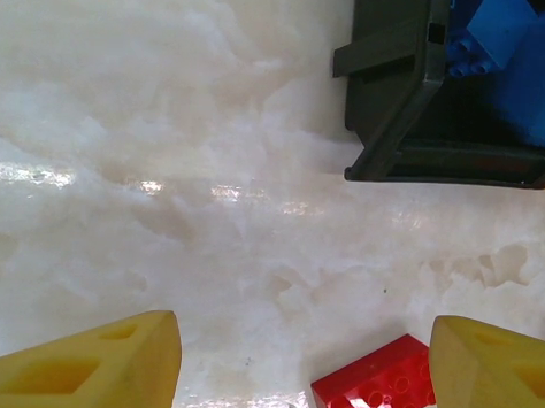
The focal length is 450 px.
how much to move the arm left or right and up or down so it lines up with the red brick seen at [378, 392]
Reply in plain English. Just 1.5 inches right and 5.0 inches down.
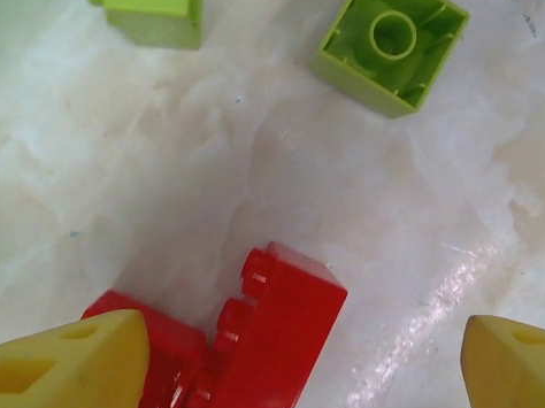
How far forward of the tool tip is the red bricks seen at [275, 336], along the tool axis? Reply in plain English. Approximately 0.4 inches.
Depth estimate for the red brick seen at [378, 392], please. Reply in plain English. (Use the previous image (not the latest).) I'd say 8.9 inches.
